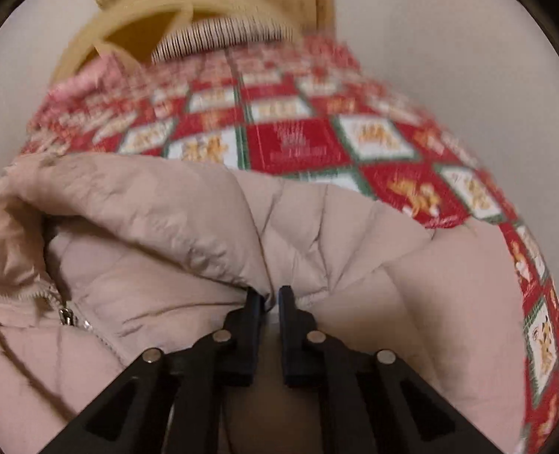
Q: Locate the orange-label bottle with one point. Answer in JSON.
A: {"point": null}
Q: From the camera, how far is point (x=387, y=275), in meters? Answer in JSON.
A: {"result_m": 0.094}
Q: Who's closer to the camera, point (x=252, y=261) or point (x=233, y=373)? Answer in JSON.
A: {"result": "point (x=233, y=373)"}
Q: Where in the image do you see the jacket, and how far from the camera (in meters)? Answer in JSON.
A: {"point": [165, 213], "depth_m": 0.099}
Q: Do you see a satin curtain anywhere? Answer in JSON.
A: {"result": false}
